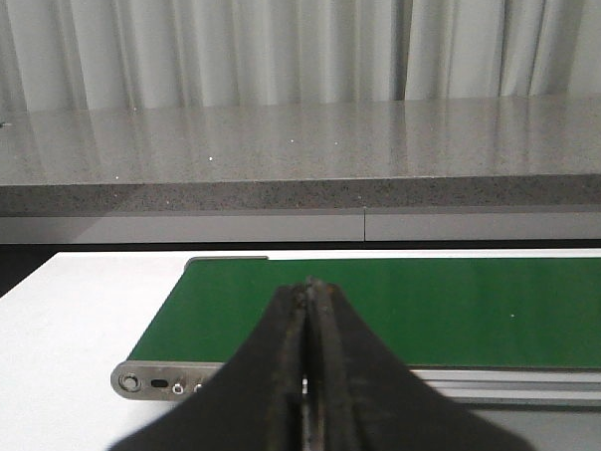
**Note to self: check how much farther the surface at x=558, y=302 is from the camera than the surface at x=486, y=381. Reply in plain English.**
How much farther the surface at x=558, y=302 is than the surface at x=486, y=381 from the camera: 62 mm.

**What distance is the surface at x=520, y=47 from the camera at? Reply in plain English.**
Measured from the camera, the surface at x=520, y=47 is 997 mm away.

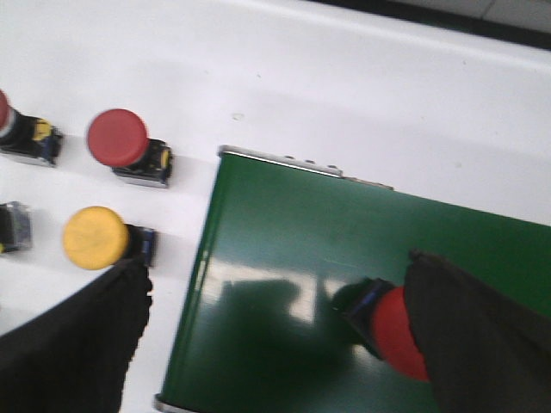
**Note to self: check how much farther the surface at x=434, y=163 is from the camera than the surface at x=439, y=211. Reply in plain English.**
How much farther the surface at x=434, y=163 is than the surface at x=439, y=211 from the camera: 81 mm.

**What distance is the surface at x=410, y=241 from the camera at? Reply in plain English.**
Measured from the camera, the surface at x=410, y=241 is 256 mm away.

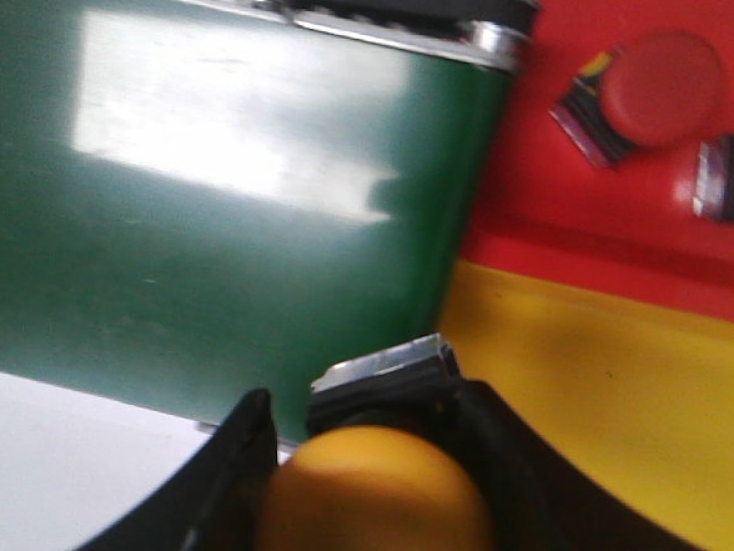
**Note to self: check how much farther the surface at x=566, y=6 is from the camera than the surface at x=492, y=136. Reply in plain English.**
How much farther the surface at x=566, y=6 is than the surface at x=492, y=136 from the camera: 48 mm.

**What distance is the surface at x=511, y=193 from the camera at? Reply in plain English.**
Measured from the camera, the surface at x=511, y=193 is 272 mm away.

